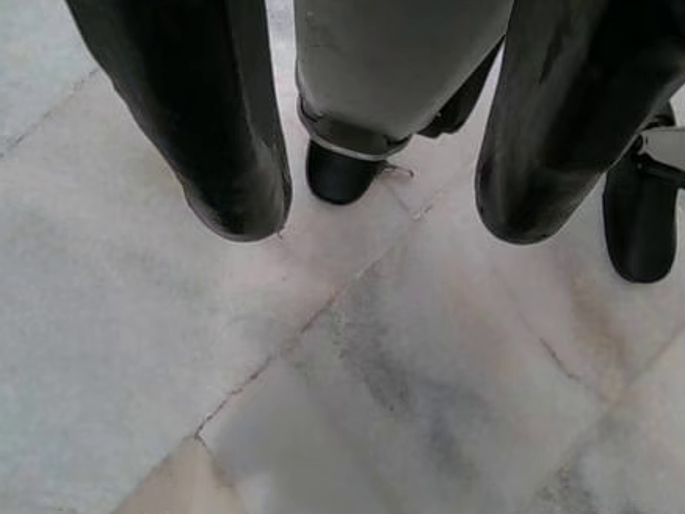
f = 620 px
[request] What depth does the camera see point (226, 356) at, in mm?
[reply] 602
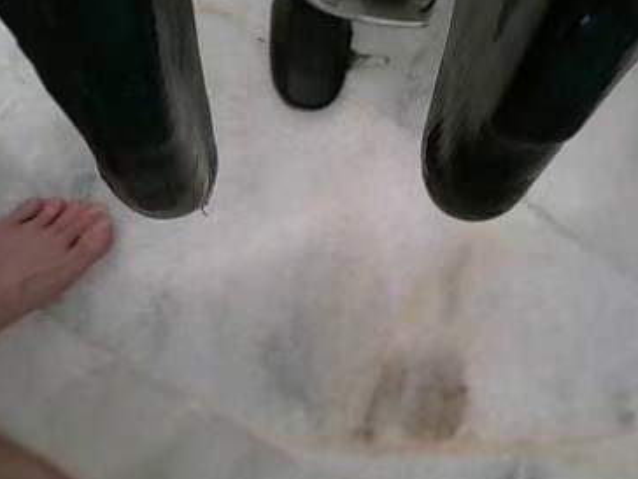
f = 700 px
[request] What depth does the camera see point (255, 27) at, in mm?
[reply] 620
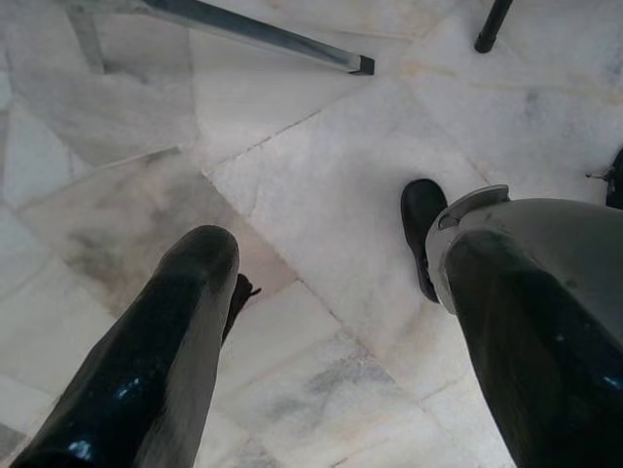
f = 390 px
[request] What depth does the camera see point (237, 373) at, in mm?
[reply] 674
